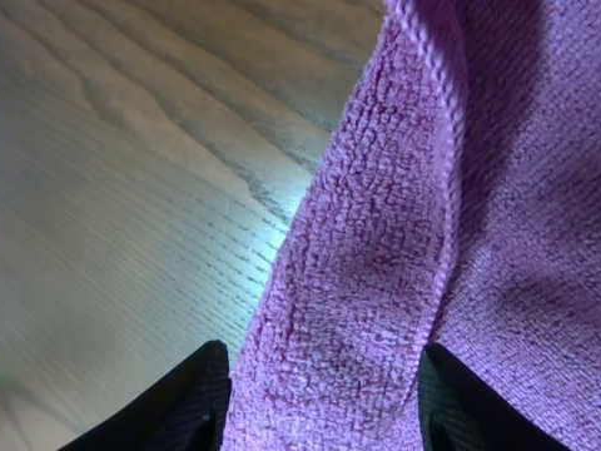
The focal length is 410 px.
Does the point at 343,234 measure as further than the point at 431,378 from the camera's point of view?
Yes

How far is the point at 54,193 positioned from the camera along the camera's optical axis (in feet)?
0.660

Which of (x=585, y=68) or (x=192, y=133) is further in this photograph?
(x=192, y=133)

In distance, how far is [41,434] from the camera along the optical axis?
269 mm

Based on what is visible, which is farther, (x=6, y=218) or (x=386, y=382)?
(x=6, y=218)

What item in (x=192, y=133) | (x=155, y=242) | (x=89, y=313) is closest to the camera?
(x=192, y=133)

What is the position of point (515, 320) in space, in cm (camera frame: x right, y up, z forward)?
(5.7, -2.5, 10.5)

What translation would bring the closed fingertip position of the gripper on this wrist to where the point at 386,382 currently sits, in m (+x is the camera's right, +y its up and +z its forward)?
(0.021, -0.012, 0.025)

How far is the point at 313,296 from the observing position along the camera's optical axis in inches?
4.87

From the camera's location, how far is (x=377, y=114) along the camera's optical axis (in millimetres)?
105

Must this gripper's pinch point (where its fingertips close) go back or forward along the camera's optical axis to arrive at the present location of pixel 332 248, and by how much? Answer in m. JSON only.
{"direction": "forward", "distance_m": 0.024}

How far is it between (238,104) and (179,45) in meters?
0.032

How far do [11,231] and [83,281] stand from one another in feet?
0.201

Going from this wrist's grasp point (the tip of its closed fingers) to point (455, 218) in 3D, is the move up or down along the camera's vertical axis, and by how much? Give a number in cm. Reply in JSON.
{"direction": "up", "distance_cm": 3.6}

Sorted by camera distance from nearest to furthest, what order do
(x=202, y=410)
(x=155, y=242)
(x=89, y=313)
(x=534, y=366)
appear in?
(x=202, y=410), (x=534, y=366), (x=155, y=242), (x=89, y=313)

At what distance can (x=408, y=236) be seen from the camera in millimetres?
109

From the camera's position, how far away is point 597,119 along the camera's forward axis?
0.087 m

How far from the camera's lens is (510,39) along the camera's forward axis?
0.091 metres

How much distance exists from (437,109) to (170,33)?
0.099 m

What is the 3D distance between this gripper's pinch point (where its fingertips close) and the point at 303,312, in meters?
0.032

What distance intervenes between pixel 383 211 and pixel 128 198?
115 millimetres

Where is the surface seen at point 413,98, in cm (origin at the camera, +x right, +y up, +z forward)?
(2.8, 3.2, 10.0)

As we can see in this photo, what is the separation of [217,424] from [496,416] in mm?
62

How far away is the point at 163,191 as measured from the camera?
16.3cm

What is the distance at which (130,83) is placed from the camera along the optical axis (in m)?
0.159

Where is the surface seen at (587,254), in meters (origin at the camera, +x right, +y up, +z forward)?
(0.069, -0.007, 0.093)
